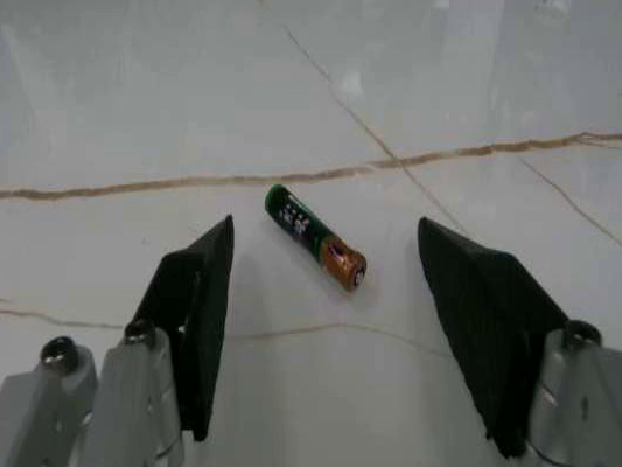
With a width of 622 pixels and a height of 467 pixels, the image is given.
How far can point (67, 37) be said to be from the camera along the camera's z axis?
255 millimetres

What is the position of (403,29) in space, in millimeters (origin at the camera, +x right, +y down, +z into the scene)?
(54, -89, 225)

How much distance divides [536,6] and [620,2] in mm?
42

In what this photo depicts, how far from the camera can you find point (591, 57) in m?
0.20

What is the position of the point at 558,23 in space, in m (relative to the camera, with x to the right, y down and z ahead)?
(0.136, -0.086, 0.217)

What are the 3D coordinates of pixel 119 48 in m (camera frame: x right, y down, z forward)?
(-0.124, -0.090, 0.238)

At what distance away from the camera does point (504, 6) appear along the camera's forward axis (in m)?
0.23

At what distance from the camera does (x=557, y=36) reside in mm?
209

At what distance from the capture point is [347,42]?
0.22 m

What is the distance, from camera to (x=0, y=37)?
0.27 meters

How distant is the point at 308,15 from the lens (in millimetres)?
247

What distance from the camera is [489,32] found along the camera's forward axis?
21.6 centimetres

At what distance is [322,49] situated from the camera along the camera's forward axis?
0.713ft
